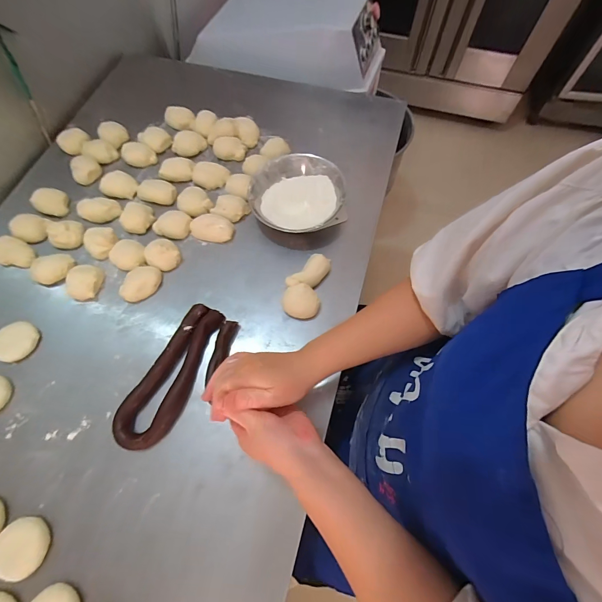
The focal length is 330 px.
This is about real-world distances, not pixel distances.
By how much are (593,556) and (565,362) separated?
89 mm

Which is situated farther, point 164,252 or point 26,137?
point 26,137

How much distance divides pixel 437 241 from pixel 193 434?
0.452 metres

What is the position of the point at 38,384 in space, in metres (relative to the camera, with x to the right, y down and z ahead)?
(-0.439, 0.140, 0.544)

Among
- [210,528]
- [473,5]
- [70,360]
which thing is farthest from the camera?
[473,5]

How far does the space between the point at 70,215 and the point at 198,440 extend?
0.541m

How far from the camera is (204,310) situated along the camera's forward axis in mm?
569

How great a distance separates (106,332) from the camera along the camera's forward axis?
0.587 meters

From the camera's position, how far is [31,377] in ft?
1.796

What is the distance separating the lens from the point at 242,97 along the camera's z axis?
83.6 cm

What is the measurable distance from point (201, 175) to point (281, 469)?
23.96 inches

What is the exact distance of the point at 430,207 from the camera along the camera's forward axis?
169.8cm

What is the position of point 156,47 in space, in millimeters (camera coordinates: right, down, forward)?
(-472, -825, 1061)

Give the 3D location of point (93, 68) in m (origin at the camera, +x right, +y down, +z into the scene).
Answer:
(-0.537, -0.601, 0.840)

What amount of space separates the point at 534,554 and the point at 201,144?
829 millimetres

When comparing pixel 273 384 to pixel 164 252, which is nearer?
pixel 273 384

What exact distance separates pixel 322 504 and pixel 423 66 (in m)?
2.101

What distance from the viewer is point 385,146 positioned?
2.517ft

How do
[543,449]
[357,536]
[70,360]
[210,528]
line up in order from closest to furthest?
[543,449] < [357,536] < [210,528] < [70,360]

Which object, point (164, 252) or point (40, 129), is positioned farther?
point (40, 129)

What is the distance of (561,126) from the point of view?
173.4cm

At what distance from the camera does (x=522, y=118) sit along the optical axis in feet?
5.929

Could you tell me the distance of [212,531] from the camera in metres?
0.478
